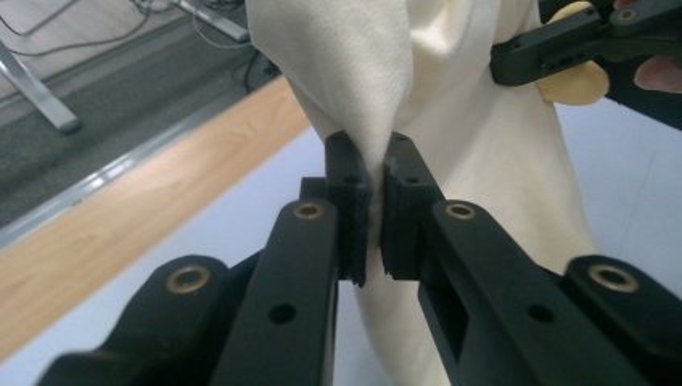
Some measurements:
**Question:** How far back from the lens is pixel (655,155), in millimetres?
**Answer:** Roughly 379 millimetres from the viewpoint.

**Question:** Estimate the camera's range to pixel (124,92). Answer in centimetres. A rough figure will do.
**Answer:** Estimated at 124 centimetres.

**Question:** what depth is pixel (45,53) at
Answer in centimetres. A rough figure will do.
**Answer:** Maybe 132 centimetres.

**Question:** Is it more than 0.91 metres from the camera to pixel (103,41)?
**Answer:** yes

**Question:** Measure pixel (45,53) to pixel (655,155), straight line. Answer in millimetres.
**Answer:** Somewhere around 1805 millimetres.

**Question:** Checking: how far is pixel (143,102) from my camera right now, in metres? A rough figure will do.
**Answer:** Roughly 1.22 metres.

